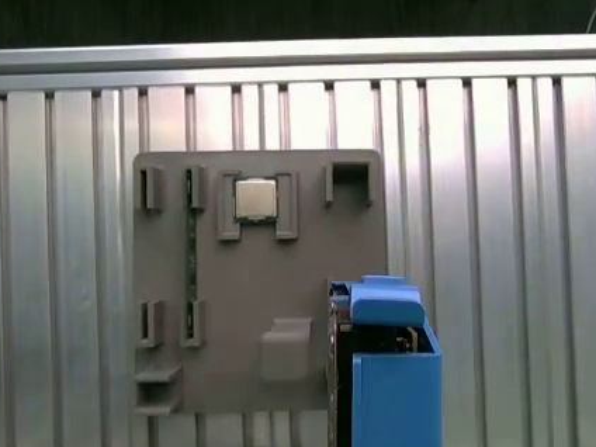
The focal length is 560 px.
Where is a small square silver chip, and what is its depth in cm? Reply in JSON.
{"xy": [256, 193], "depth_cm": 44.9}
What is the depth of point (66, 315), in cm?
46.1
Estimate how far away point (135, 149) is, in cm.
46.5
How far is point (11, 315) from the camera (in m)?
0.460
